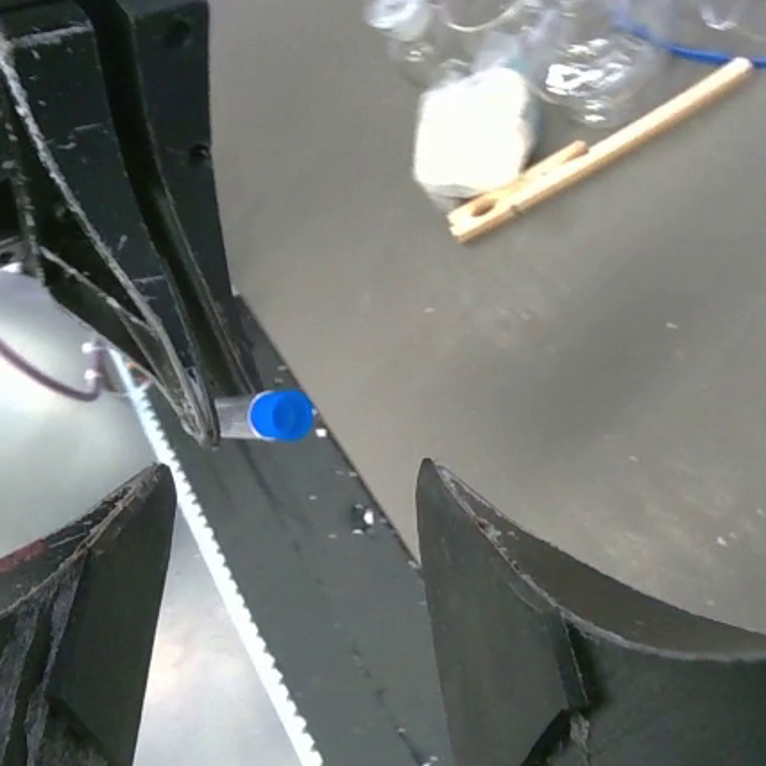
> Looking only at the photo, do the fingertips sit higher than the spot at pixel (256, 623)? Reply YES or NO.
YES
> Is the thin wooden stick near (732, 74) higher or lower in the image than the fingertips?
higher
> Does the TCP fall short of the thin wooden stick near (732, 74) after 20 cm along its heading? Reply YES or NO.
YES
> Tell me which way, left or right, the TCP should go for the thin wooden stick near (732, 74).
right
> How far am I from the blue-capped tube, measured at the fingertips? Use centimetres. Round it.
3 cm
